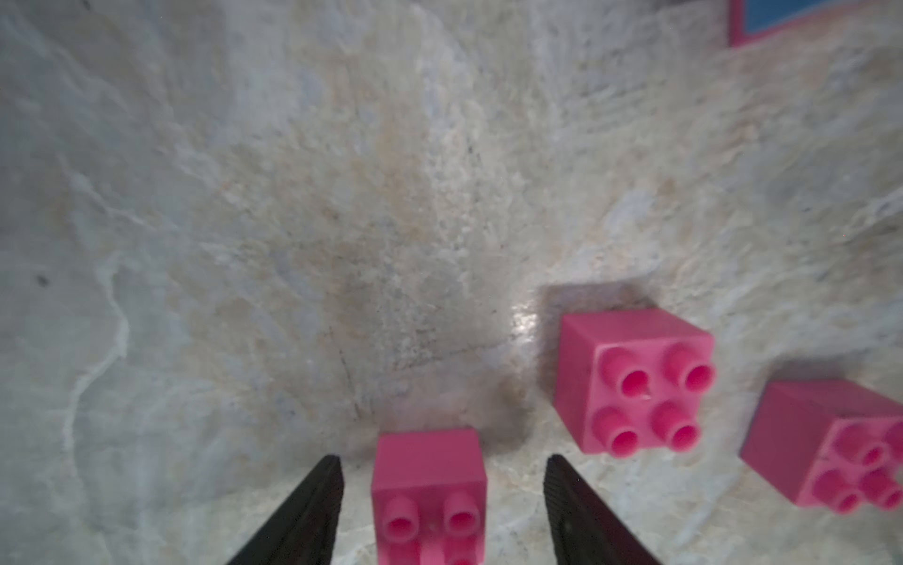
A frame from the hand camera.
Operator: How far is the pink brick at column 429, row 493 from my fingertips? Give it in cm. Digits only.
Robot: 1.2
